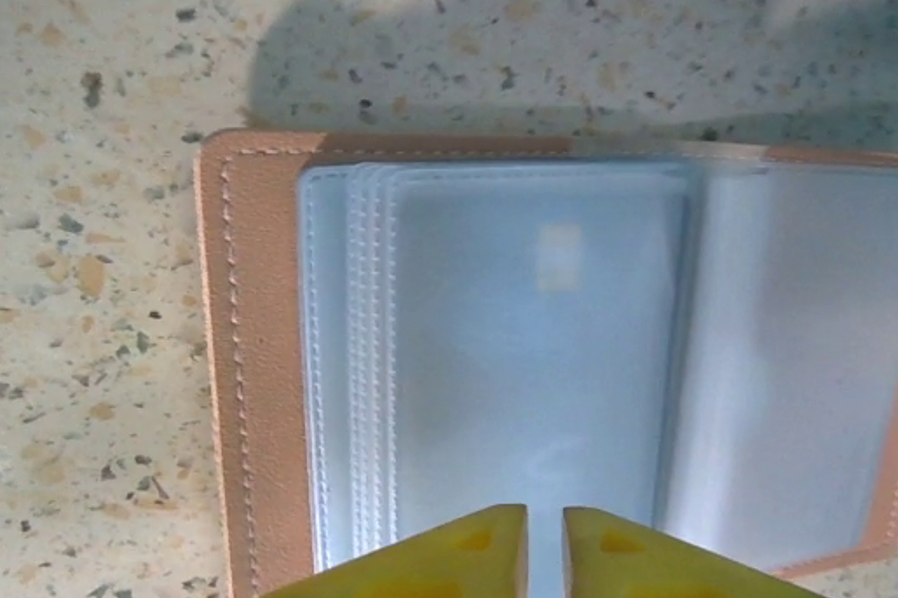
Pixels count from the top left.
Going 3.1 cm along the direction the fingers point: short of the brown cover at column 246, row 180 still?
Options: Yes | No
No
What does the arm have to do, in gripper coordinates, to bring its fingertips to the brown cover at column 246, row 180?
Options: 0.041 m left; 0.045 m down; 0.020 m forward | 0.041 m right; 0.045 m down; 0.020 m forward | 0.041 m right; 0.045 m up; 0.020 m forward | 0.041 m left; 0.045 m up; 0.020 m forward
0.041 m left; 0.045 m up; 0.020 m forward
